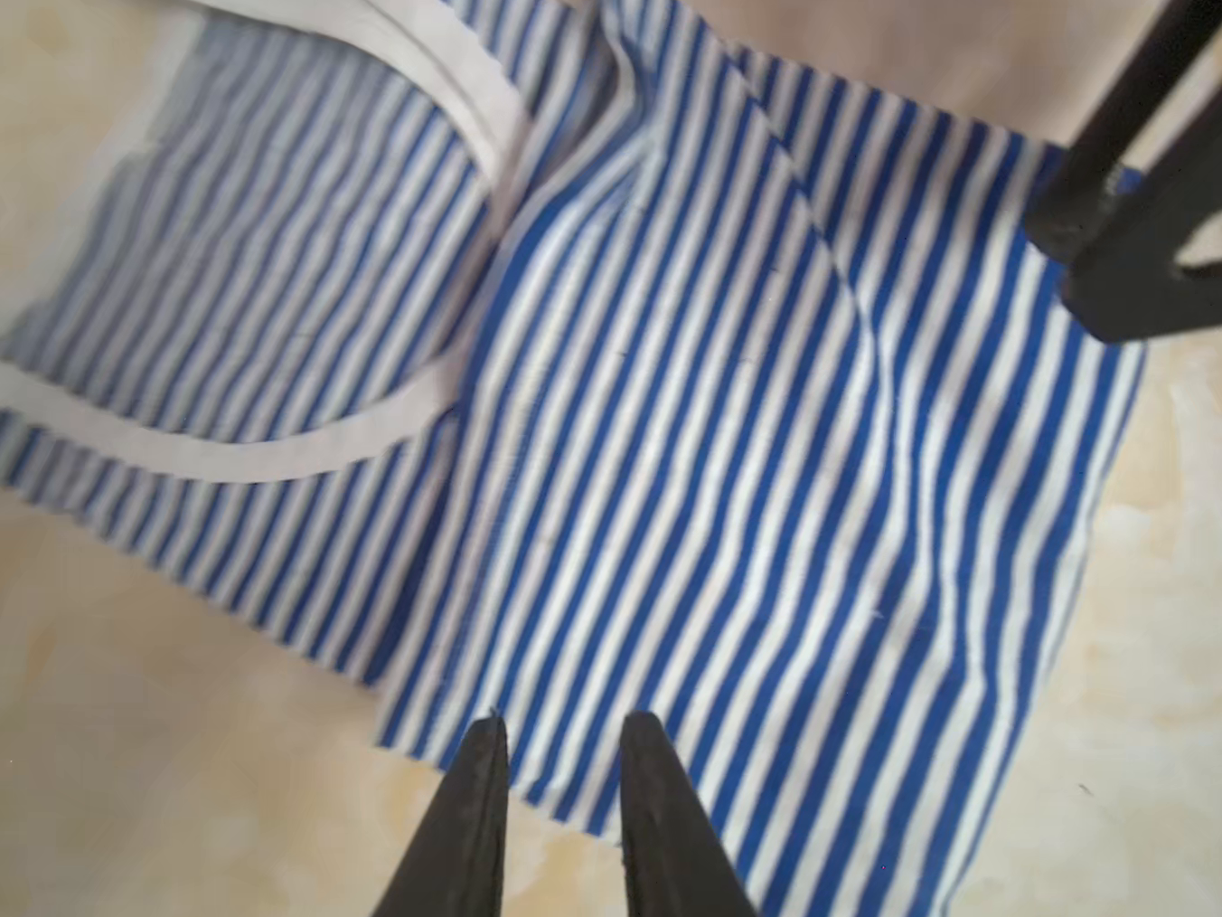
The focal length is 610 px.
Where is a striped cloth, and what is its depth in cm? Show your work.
Pixel: (731, 505)
Opposite edges: (345, 672), (683, 5)
Size in pixels = √((683 - 345)² + (672 - 5)²) = 748 px
Actual size ≈ 22.7 cm
Depth = focal length · actual size / size in pixels = 610 · 22.7 / 748 = 18.5 cm
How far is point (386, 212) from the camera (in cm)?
20.1
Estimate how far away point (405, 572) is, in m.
0.194
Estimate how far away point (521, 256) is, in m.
0.182
